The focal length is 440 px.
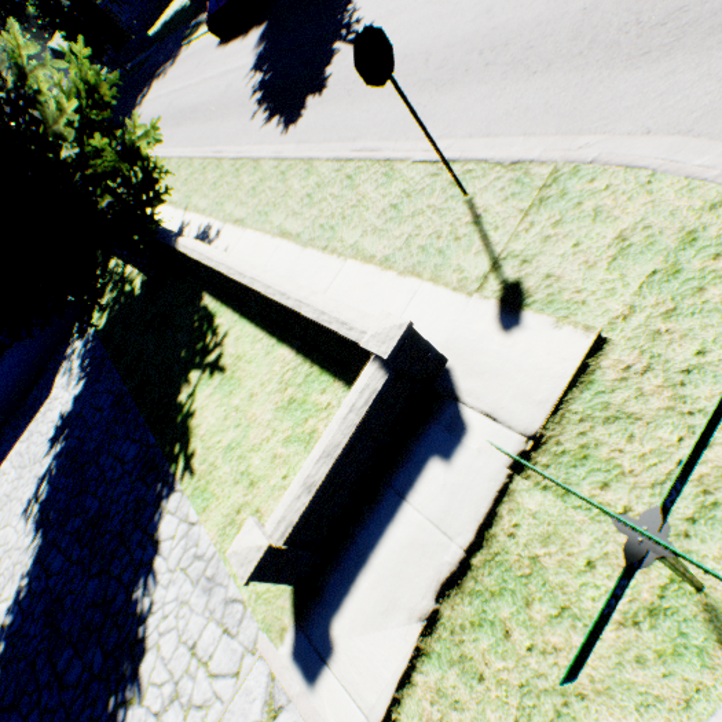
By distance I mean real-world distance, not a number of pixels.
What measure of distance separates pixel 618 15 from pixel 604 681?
25.1 feet

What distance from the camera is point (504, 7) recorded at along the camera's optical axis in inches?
300

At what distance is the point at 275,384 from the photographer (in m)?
6.94

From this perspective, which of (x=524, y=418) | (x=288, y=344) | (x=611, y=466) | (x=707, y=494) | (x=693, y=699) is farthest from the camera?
(x=288, y=344)

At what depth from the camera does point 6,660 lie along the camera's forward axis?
838 cm

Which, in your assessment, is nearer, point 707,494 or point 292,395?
point 707,494

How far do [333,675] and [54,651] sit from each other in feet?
20.0

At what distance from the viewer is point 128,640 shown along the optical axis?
6444 millimetres

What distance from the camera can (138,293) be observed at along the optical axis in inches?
514

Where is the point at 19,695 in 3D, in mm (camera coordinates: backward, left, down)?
(-7589, 5581, 5501)

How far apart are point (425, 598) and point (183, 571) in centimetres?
401

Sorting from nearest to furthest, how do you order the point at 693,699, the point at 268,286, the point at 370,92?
the point at 693,699, the point at 268,286, the point at 370,92

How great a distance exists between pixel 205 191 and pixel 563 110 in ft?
34.1

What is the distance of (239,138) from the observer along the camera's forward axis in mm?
13702

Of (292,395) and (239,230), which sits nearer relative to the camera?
(292,395)

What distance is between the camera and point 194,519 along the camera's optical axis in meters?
6.72

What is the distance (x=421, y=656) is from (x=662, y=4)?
793 cm

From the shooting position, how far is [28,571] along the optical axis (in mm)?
9456

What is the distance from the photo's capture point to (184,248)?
9.78 m

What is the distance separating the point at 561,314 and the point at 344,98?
27.7ft

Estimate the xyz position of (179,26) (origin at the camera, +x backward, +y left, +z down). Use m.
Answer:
(-36.64, 14.45, -26.86)

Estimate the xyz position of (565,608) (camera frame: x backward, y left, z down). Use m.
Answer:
(-3.19, -1.54, 1.86)

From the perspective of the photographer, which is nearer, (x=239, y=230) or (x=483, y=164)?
(x=483, y=164)
